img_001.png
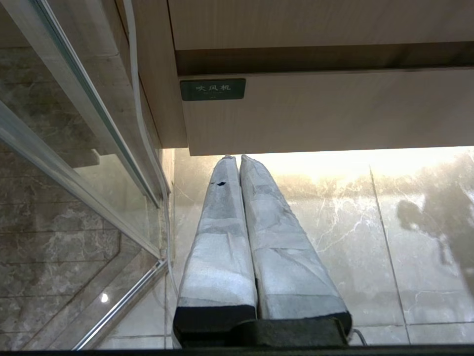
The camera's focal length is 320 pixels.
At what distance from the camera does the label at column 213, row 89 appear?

0.472 metres.

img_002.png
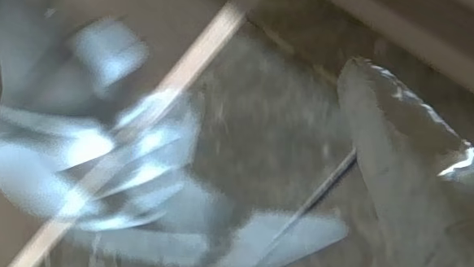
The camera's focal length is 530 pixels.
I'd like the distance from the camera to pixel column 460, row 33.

0.250 metres.

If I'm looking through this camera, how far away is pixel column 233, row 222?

0.362 metres.

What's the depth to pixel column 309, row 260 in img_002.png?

0.337 metres.

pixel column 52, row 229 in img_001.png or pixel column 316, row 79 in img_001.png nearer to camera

Pixel column 316, row 79 in img_001.png.

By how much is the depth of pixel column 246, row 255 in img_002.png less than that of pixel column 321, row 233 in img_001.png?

0.408 metres.

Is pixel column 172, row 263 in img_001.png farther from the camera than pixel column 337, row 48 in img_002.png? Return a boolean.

True

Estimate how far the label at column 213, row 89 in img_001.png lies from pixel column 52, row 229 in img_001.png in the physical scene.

0.526 metres.

